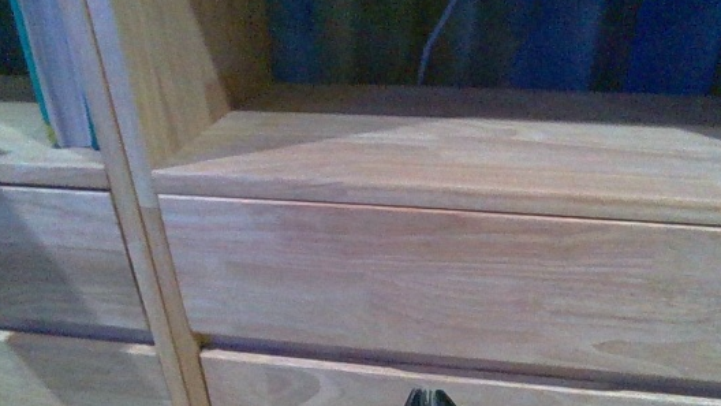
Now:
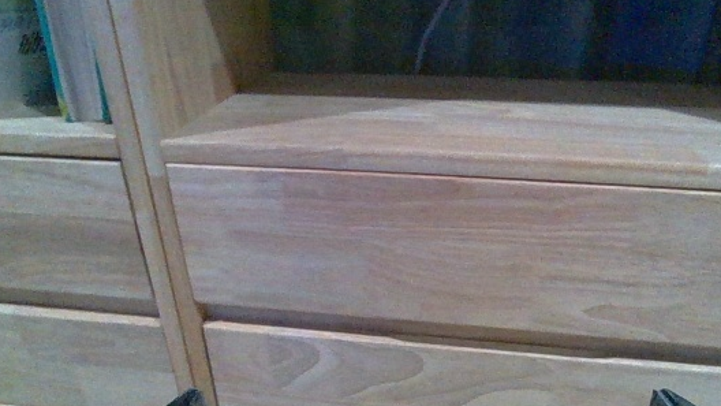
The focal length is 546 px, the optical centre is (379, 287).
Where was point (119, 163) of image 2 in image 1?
[109, 193]
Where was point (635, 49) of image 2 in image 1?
[647, 56]
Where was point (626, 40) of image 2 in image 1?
[638, 46]
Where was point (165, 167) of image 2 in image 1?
[157, 198]
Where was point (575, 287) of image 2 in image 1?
[586, 323]
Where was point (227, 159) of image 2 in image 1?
[221, 190]
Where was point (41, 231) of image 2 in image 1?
[31, 260]
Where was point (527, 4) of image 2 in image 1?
[535, 9]
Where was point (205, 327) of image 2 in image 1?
[202, 356]
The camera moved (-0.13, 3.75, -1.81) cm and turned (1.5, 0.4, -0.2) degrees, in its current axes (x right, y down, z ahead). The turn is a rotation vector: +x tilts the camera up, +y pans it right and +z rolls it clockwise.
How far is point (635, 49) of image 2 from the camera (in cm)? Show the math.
Same point in image 1: (647, 56)
Lens distortion: small
Corrected for the turn = (647, 56) rotated by (-1.5, -0.4, 0.2) degrees = (640, 74)
Parallax in y = 74 - 49 = 25 px
Pixels from centre = 74 - 287 = -213 px
Depth = (focal length · move down - pixels from centre · move ahead) / parallax = (546 · 3.75 - (-213) · (-1.81)) / 25 = (2047.5 - 385.53) / 25 = 1661.97 / 25 = 66.5 cm
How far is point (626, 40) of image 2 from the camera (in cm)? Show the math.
Same point in image 1: (638, 46)
Lens distortion: small
Corrected for the turn = (638, 46) rotated by (-1.5, -0.4, 0.2) degrees = (631, 65)
Parallax in y = 65 - 40 = 25 px
Pixels from centre = 65 - 287 = -222 px
Depth = (focal length · move down - pixels from centre · move ahead) / parallax = (546 · 3.75 - (-222) · (-1.81)) / 25 = (2047.5 - 401.82) / 25 = 1645.68 / 25 = 65.8 cm
